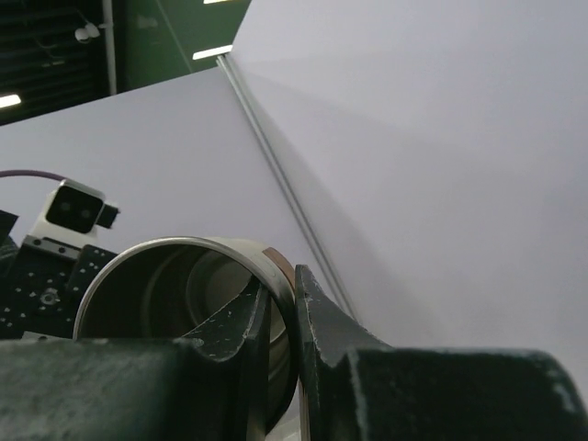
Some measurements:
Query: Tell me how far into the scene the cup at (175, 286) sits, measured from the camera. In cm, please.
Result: The cup at (175, 286) sits about 16.8cm away.
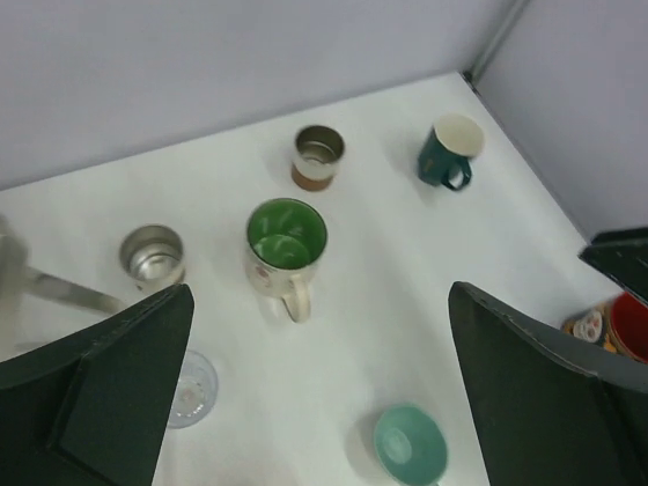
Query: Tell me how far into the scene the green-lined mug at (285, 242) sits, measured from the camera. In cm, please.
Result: The green-lined mug at (285, 242) sits about 65.4cm away.
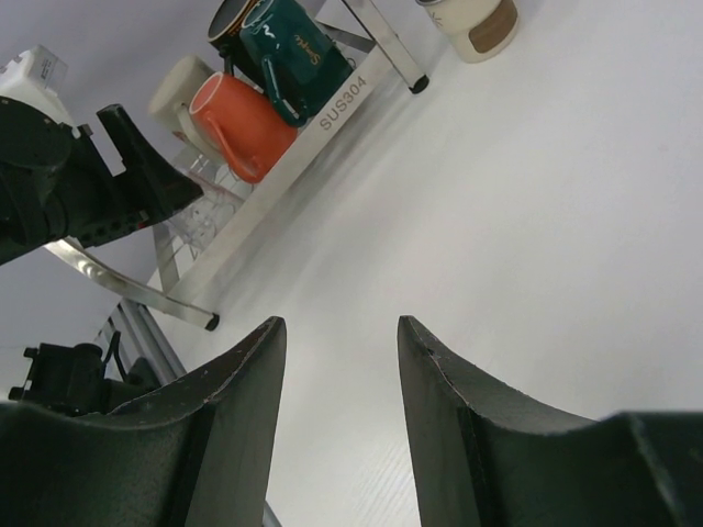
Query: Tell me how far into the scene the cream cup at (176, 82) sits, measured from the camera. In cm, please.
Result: The cream cup at (176, 82) sits about 52.9cm away.
